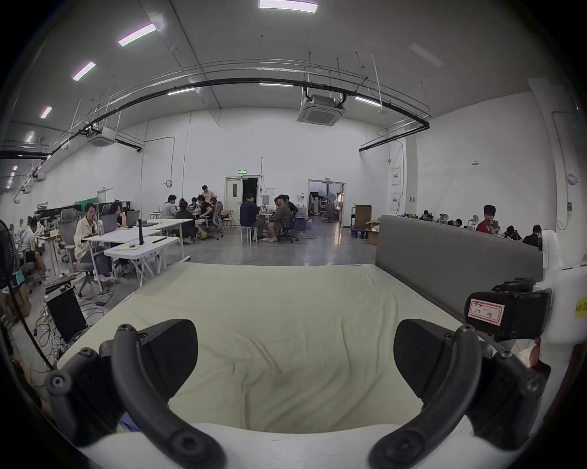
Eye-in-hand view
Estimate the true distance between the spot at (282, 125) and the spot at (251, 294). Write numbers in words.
Seven hundred forty-three centimetres
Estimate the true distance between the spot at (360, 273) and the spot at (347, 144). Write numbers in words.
Seven hundred forty-three centimetres
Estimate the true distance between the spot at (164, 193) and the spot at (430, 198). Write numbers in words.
One thousand one hundred fifty centimetres
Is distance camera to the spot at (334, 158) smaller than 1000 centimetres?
Yes
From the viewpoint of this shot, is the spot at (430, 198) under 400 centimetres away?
No
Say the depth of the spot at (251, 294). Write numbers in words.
One hundred two centimetres
